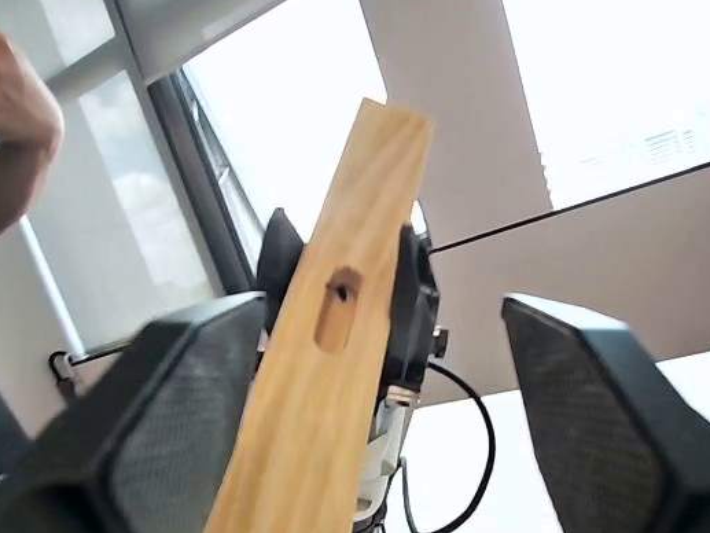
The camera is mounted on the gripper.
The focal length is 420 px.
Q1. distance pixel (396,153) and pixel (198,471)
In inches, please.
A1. Somewhere around 5.9 inches.

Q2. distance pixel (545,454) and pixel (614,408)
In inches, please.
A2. Somewhere around 1.0 inches.

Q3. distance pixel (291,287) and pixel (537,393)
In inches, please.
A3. Somewhere around 4.0 inches.

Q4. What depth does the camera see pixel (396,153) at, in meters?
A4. 0.185 meters from the camera.

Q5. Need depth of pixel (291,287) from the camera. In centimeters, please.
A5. The depth is 15.9 centimeters.

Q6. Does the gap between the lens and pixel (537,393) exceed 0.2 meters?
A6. no

